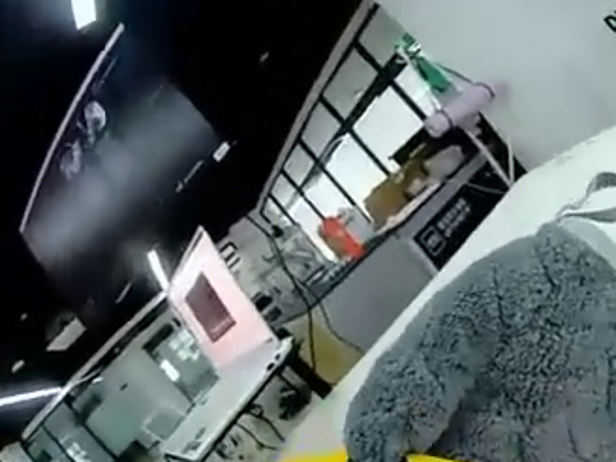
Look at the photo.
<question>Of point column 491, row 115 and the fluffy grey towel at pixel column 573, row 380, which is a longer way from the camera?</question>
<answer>Looks like point column 491, row 115.</answer>
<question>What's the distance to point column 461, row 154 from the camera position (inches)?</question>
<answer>The depth is 97.1 in.</answer>
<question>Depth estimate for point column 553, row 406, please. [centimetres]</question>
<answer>Somewhere near 9.0 cm.</answer>
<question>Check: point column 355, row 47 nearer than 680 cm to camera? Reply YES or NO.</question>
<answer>YES.</answer>
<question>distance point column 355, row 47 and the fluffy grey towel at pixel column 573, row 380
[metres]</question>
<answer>Somewhere around 4.092 m.</answer>
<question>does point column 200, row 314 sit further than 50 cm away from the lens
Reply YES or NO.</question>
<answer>YES.</answer>
